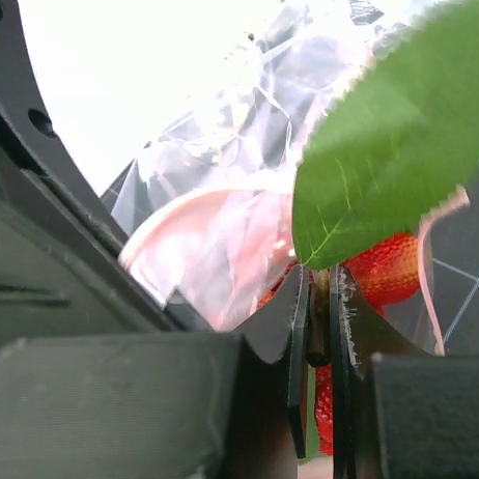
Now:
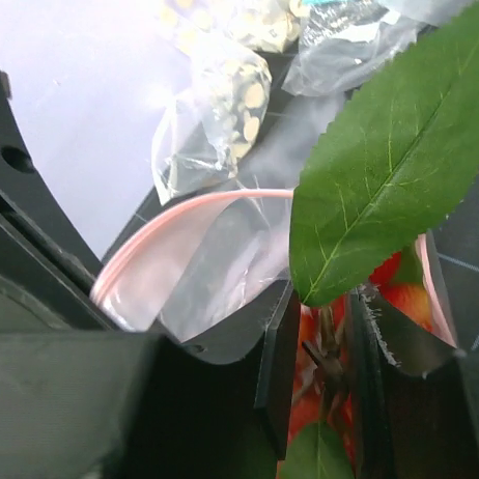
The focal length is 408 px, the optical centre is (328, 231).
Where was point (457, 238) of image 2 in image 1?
[435, 238]
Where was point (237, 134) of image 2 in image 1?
[225, 118]
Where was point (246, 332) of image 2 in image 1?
on the gripper
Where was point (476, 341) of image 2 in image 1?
[446, 334]
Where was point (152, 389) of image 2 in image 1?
on the gripper
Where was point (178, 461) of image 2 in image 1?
on the gripper
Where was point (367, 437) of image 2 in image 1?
on the gripper
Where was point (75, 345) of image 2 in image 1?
on the gripper
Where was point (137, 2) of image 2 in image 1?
out of view
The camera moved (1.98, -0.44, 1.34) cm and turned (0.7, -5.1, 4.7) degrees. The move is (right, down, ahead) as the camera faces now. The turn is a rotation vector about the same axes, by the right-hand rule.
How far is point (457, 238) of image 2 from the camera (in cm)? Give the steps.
Same point in image 1: (435, 238)
Lens distortion: small
With the camera's turn undone = (435, 238) rotated by (-0.7, 5.1, -4.7) degrees = (475, 233)
Parallax in x = 475 - 457 = 18 px
Pixels from centre = 475 - 328 = 147 px
Depth = (focal length · move right - pixels from centre · move ahead) / parallax = (408 · 1.98 - 147 · 1.34) / 18 = (807.84 - 196.98) / 18 = 610.86 / 18 = 33.9 cm
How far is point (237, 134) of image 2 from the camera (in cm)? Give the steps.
Same point in image 1: (225, 118)
Lens distortion: small
With the camera's turn undone = (225, 118) rotated by (-0.7, 5.1, -4.7) degrees = (255, 133)
Parallax in x = 255 - 237 = 18 px
Pixels from centre = 255 - 328 = -73 px
Depth = (focal length · move right - pixels from centre · move ahead) / parallax = (408 · 1.98 - (-73) · 1.34) / 18 = (807.84 - (-97.82)) / 18 = 905.66 / 18 = 50.3 cm
